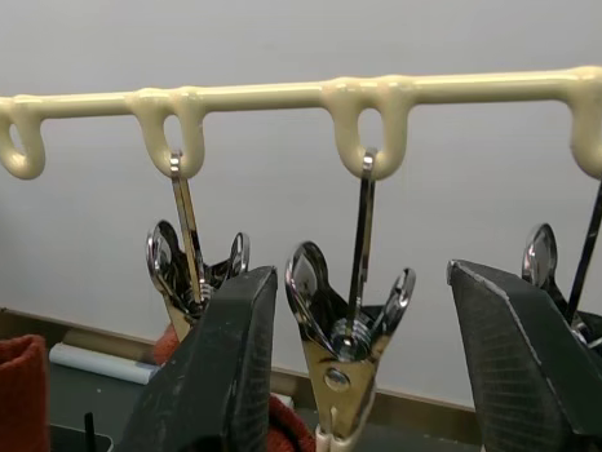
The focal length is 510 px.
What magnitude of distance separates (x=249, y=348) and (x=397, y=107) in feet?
0.26

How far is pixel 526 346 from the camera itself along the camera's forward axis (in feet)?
0.23

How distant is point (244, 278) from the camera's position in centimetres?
9.4

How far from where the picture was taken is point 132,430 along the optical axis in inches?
2.42

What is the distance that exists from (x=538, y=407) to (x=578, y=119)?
0.275 ft

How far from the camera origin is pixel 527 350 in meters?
0.07

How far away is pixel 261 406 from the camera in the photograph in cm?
7.7

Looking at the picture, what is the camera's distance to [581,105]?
0.384ft

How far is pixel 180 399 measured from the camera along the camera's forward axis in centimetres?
6.3

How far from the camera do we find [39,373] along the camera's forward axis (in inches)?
7.14

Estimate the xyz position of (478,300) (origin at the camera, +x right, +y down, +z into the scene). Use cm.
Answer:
(3.2, 1.4, 9.1)

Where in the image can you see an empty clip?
(345,363)

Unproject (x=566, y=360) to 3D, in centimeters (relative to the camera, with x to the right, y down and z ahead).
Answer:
(3.6, 1.8, 6.6)
